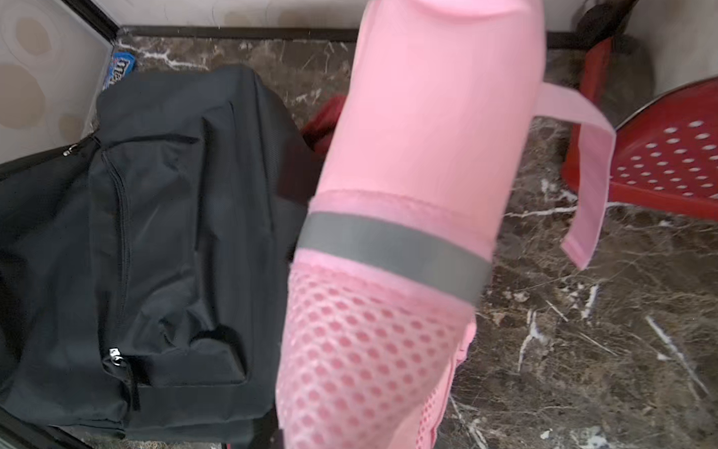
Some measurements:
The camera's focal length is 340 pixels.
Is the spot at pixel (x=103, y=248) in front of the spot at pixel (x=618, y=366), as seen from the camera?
Yes.

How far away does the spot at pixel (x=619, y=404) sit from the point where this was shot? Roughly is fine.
407 mm.

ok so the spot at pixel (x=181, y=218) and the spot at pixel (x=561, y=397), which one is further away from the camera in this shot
The spot at pixel (x=561, y=397).

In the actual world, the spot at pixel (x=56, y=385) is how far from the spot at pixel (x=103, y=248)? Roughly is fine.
140 mm.

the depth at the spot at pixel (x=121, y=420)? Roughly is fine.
300 mm.

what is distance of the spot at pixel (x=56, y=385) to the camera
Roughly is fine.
296 mm.

